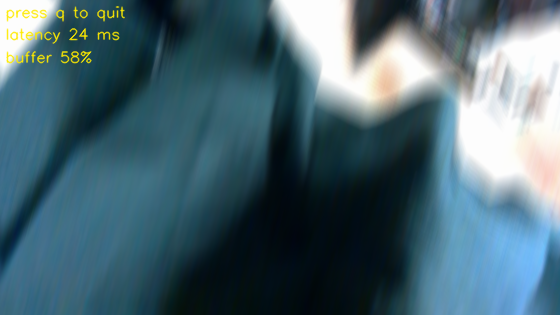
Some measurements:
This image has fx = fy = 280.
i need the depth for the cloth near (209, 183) 95 mm
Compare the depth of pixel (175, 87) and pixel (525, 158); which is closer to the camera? pixel (175, 87)
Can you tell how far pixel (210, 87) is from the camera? 104 mm
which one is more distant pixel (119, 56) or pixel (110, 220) pixel (119, 56)
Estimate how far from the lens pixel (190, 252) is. 84 mm
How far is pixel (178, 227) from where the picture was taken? 84 mm
